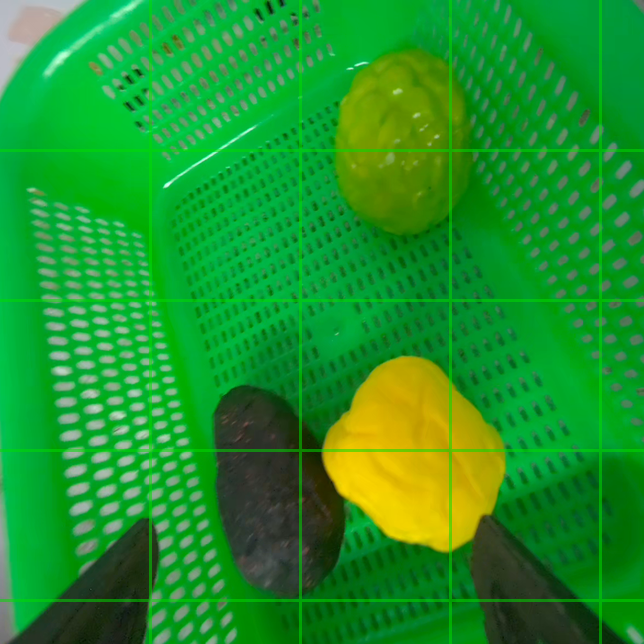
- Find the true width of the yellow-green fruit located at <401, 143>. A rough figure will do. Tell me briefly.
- Roughly 2 inches.
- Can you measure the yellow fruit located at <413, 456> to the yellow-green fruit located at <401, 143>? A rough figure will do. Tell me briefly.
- Best guess: 5 inches.
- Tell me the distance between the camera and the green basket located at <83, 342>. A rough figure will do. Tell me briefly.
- Depth: 7 inches.
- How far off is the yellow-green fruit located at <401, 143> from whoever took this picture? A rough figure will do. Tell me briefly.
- Somewhere near 6 inches.
